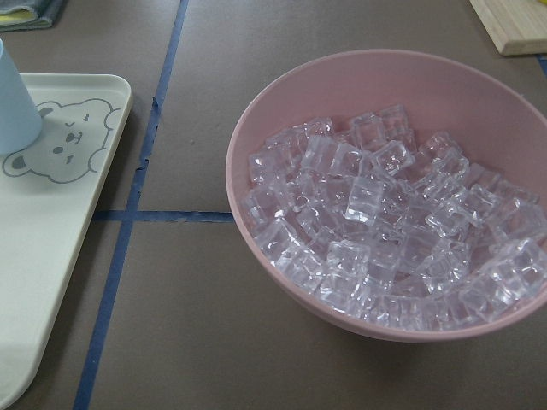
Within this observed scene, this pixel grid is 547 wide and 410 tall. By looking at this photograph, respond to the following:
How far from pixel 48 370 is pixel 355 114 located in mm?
286

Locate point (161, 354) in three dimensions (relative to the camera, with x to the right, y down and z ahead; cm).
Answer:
(-7.7, 10.1, 27.2)

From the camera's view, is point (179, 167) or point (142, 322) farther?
point (179, 167)

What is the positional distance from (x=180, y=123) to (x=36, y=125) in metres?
0.132

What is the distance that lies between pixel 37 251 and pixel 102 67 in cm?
22.0

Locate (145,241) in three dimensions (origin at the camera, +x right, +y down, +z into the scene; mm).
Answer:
(-102, 27, 318)

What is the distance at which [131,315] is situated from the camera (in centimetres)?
28.6

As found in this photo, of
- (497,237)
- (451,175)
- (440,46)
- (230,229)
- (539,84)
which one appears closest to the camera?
(497,237)

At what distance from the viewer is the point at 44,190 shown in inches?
13.55

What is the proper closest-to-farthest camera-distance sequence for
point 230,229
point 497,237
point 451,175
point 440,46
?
point 497,237 < point 451,175 < point 230,229 < point 440,46

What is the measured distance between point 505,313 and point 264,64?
0.330 metres

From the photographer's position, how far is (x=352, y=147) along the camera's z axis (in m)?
0.291

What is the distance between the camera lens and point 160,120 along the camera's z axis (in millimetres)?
387

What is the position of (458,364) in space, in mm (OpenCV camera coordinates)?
(122, 104, 263)

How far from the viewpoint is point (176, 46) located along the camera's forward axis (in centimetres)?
44.6

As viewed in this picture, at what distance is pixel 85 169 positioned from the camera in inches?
13.98

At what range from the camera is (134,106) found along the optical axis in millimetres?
398

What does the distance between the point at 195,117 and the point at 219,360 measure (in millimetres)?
228

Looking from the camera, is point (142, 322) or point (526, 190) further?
point (142, 322)

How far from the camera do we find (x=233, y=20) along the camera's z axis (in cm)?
46.8

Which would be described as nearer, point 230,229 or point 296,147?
point 296,147

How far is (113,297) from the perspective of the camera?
29.3 cm

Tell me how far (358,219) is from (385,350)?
9.1 centimetres
